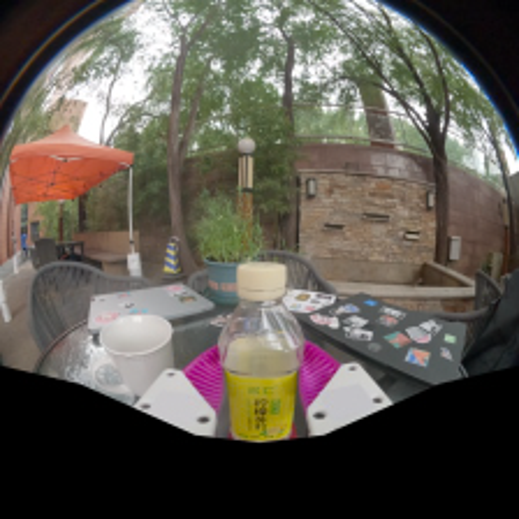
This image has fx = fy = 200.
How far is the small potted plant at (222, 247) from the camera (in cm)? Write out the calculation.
Real size ≈ 16.8 cm
Opposite edges: (198, 247), (260, 247)
Size in pixels = 260 - 198 = 62 px
Depth = focal length * real size / size in pixels = 200 * 16.8 / 62 = 54.2 cm
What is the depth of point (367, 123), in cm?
241.2
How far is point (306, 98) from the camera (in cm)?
244.6
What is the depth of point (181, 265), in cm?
304.8
